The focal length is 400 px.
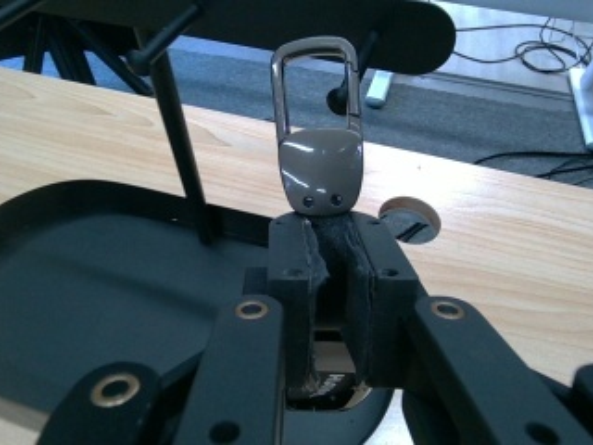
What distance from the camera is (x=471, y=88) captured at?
1.621m

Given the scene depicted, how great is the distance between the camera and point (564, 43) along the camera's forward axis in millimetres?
1820

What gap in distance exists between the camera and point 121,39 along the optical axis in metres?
1.380

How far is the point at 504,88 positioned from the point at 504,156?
16.93 inches

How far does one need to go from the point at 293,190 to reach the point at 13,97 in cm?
44.4

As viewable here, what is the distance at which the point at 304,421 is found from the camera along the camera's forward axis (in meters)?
0.226

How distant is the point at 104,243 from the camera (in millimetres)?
300

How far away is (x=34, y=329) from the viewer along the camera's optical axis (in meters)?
0.256

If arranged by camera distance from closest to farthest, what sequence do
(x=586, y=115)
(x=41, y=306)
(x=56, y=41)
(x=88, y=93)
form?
1. (x=41, y=306)
2. (x=88, y=93)
3. (x=56, y=41)
4. (x=586, y=115)

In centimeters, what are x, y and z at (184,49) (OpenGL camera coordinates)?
(-49.5, 76.5, -176.3)

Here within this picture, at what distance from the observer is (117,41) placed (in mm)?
1383

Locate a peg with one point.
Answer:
[343, 91]

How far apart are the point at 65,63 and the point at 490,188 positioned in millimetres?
1479

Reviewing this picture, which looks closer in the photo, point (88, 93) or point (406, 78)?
point (88, 93)

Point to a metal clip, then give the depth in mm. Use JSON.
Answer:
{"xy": [319, 139], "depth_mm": 112}

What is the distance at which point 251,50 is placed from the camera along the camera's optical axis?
5.789 feet

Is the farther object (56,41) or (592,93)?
(592,93)

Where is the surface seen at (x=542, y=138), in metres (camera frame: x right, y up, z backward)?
(0.871, 0.300, -1.435)

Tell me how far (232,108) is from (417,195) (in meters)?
1.276
